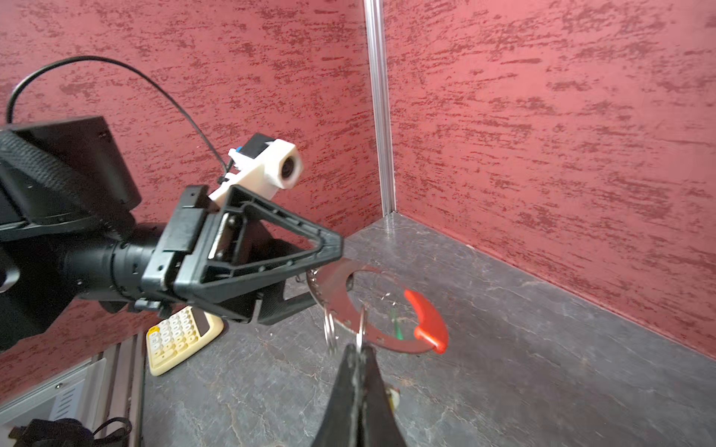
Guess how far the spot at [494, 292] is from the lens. 514mm
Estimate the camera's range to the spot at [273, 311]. 196mm
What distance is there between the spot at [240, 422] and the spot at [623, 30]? 741mm
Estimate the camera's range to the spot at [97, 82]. 411mm
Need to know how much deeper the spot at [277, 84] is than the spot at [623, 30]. 240mm
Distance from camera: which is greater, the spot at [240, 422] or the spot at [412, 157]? the spot at [412, 157]
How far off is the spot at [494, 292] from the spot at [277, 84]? 630mm
